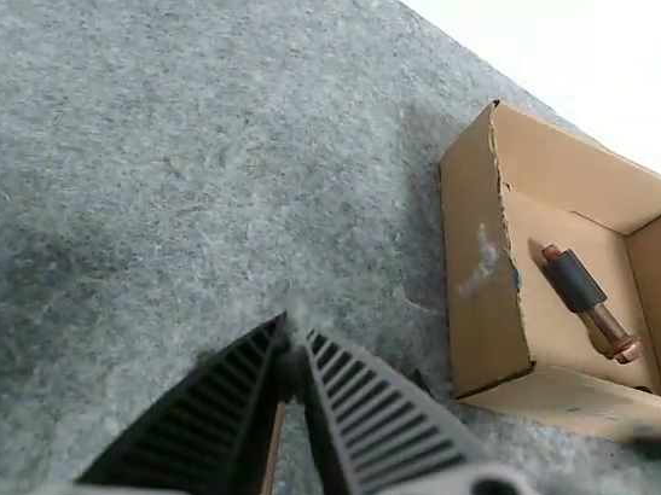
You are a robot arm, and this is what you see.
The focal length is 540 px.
Query: Which has more distance from the camera: the spot at pixel (x=470, y=494) or the spot at pixel (x=633, y=265)? Reply in plain English.
Result: Between the spot at pixel (x=633, y=265) and the spot at pixel (x=470, y=494), the more distant from the lens is the spot at pixel (x=633, y=265).
Query: Which has more distance from the camera: the spot at pixel (x=534, y=143) or the spot at pixel (x=296, y=220)? Reply in plain English.
Result: Between the spot at pixel (x=296, y=220) and the spot at pixel (x=534, y=143), the more distant from the lens is the spot at pixel (x=534, y=143).
Query: Which has more distance from the camera: the spot at pixel (x=439, y=16) or the spot at pixel (x=100, y=478)? Reply in plain English.
Result: Between the spot at pixel (x=100, y=478) and the spot at pixel (x=439, y=16), the more distant from the lens is the spot at pixel (x=439, y=16).
Query: Give the 3D distance separating the spot at pixel (x=439, y=16) and the spot at pixel (x=534, y=143). No need to be exact. Reply in plain English.
Result: The distance from the spot at pixel (x=439, y=16) to the spot at pixel (x=534, y=143) is 6 inches.
Query: How far does the spot at pixel (x=413, y=158) lie from the point of view of this shot? No need to be exact. Reply in plain English.
Result: The z-distance from the camera to the spot at pixel (x=413, y=158) is 13 inches.
